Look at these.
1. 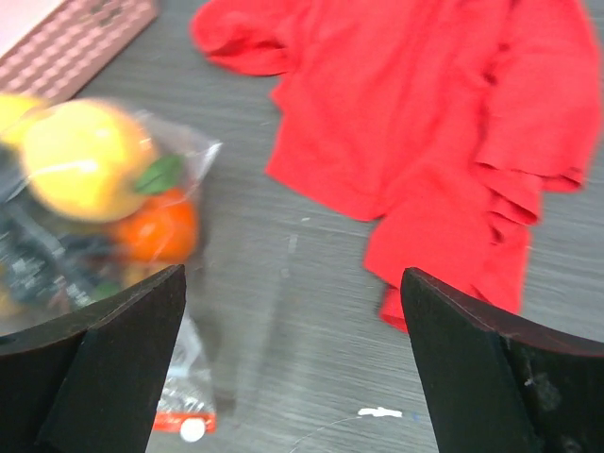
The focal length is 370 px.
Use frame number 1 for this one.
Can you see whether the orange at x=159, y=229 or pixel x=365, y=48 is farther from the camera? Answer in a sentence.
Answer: Of the orange at x=159, y=229 and pixel x=365, y=48, the one sitting further away is pixel x=365, y=48.
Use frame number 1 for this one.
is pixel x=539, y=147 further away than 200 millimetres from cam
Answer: Yes
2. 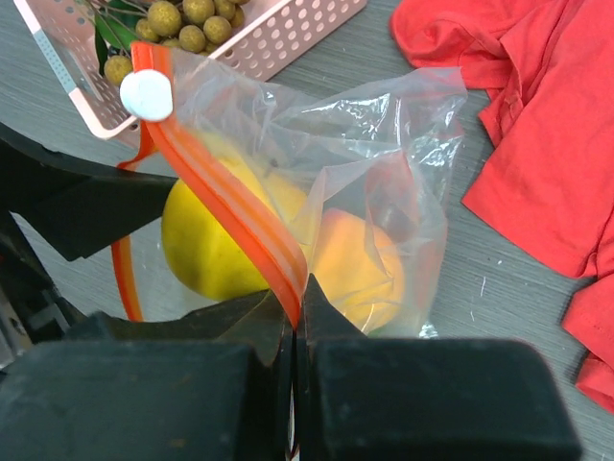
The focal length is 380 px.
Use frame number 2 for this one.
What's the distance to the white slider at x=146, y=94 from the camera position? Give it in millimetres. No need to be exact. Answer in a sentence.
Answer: In camera coordinates, the white slider at x=146, y=94 has a depth of 123 millimetres.
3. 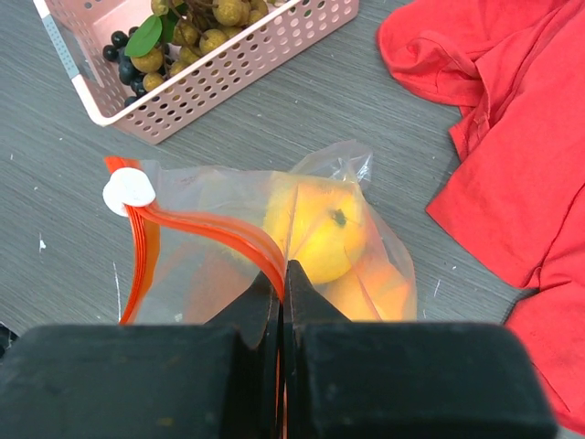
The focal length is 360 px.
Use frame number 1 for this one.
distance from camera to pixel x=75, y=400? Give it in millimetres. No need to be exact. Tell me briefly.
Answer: The photo places pixel x=75, y=400 at a depth of 77 millimetres.
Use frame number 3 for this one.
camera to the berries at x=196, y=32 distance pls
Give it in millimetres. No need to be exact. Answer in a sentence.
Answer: The distance from the camera to the berries at x=196, y=32 is 331 millimetres.
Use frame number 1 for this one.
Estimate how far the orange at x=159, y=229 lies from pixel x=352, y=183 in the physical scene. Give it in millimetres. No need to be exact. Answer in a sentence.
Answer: A straight line from pixel x=352, y=183 to the orange at x=159, y=229 would be 167 millimetres long.
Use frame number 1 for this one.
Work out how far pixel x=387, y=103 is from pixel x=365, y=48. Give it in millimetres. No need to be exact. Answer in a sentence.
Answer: Taking depth into account, pixel x=387, y=103 and pixel x=365, y=48 are 54 millimetres apart.
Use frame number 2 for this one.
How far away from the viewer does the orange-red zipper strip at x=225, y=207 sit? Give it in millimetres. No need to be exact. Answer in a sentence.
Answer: The camera sees the orange-red zipper strip at x=225, y=207 at a depth of 108 millimetres.
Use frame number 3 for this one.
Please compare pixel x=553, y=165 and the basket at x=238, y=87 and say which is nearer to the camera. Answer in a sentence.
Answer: In the comparison between pixel x=553, y=165 and the basket at x=238, y=87, the closer to the camera is pixel x=553, y=165.
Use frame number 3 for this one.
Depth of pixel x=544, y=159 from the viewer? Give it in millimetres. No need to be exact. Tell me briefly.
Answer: Pixel x=544, y=159 lies at roughly 311 millimetres from the camera.
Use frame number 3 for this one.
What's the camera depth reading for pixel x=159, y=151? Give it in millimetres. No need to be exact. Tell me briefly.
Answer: Pixel x=159, y=151 has a depth from the camera of 401 millimetres.
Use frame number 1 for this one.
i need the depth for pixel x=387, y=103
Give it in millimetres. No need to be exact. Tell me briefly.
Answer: The camera depth at pixel x=387, y=103 is 340 millimetres.
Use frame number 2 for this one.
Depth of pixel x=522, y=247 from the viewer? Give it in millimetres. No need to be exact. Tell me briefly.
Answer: The z-distance from the camera to pixel x=522, y=247 is 314 millimetres.
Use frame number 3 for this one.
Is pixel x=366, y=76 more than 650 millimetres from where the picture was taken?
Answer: No
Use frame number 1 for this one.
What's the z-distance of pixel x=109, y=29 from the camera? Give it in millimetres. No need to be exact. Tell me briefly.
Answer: Along the camera's viewing axis, pixel x=109, y=29 is 370 millimetres out.
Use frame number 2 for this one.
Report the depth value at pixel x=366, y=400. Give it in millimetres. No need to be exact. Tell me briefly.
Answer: In camera coordinates, pixel x=366, y=400 has a depth of 31 millimetres.
